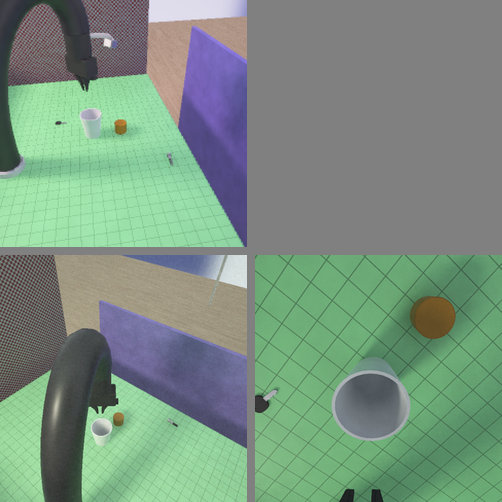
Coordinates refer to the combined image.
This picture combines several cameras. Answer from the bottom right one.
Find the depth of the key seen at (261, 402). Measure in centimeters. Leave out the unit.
30.5
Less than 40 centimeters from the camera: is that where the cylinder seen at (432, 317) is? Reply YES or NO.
YES.
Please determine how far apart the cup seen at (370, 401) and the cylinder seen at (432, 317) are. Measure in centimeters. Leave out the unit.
12.0
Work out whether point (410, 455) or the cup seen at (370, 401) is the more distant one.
point (410, 455)
